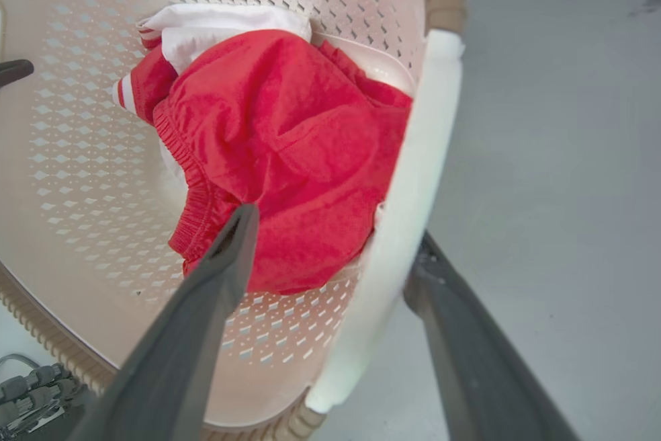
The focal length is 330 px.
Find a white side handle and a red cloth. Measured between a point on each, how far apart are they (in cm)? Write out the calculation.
White side handle: pixel (443, 87), depth ≈ 8.9 cm
Red cloth: pixel (281, 127), depth ≈ 20.7 cm
Gap across the image ≈ 5.8 cm
Depth gap = 20.7 − 8.9 = 11.8 cm
Distance = √(gap across the image² + depth gap²) = √(5.8² + 11.8²) = 13.1 cm
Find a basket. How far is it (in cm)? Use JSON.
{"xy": [60, 189], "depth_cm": 26.9}
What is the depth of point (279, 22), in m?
0.244
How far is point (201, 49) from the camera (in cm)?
27.2
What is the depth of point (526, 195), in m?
0.222
